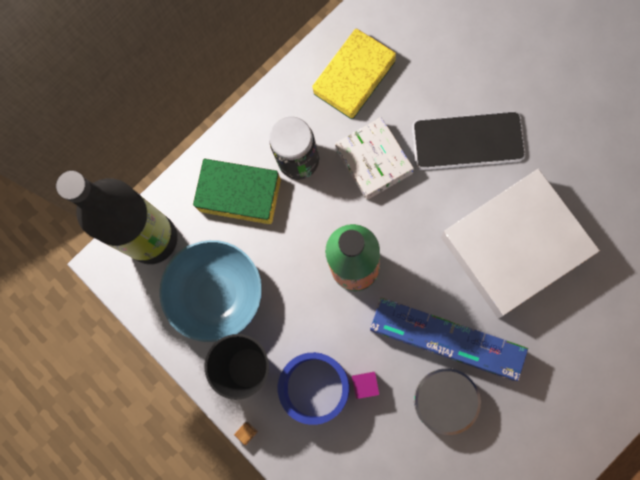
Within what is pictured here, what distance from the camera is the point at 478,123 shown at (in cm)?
109.6

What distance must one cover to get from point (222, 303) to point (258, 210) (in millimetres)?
139

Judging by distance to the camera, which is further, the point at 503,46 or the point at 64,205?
the point at 64,205

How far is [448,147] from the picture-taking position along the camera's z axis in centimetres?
109.2

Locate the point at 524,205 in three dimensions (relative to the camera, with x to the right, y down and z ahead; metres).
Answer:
(0.271, -0.046, 1.030)

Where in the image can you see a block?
[245, 433]

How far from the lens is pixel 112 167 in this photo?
161.6 cm

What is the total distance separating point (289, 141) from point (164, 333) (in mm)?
322

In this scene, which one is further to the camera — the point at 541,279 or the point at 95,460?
the point at 95,460

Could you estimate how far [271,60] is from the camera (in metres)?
1.80

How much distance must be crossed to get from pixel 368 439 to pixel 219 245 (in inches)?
12.94

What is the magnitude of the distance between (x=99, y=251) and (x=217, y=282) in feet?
0.58

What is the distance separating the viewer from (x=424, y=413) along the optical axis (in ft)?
3.29

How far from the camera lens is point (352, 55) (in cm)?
110.4

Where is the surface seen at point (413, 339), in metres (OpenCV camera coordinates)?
(0.123, 0.130, 1.017)

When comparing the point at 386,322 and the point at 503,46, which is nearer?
the point at 386,322

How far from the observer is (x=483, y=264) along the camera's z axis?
101.9cm

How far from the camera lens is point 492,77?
1115 mm
